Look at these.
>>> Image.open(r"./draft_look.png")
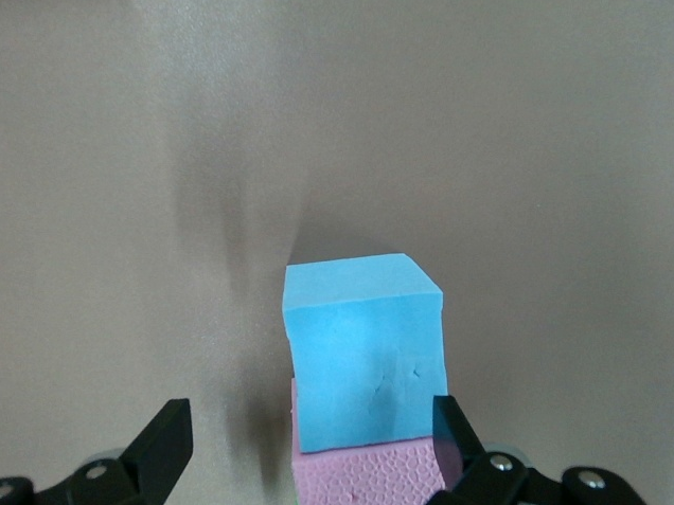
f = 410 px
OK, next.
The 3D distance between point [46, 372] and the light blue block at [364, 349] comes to 16.5 cm.
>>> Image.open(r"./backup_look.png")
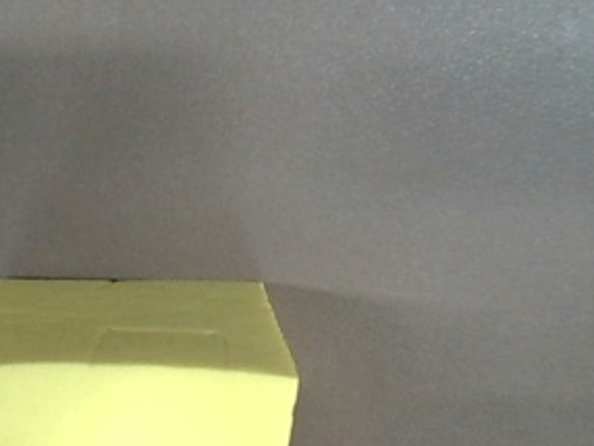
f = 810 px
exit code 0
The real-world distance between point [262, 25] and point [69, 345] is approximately 8.3 cm.
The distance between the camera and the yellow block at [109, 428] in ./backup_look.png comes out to 12.6 cm.
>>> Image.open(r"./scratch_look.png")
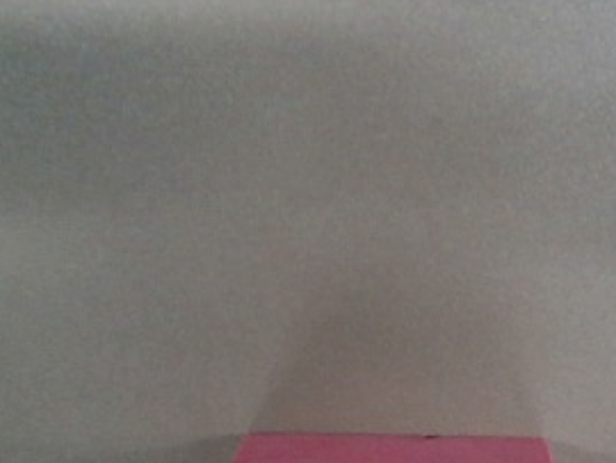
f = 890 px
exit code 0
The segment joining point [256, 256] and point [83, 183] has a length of 3.3 cm.
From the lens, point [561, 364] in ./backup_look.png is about 19.8 cm away.
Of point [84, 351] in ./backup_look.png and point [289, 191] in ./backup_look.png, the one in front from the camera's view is point [84, 351] in ./backup_look.png.
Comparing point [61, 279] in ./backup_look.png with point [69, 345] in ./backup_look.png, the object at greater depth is point [61, 279] in ./backup_look.png.
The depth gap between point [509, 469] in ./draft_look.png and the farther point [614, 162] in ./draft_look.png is 9.6 cm.
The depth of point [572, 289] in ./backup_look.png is 19.4 cm.
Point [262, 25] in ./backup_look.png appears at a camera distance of 17.5 cm.
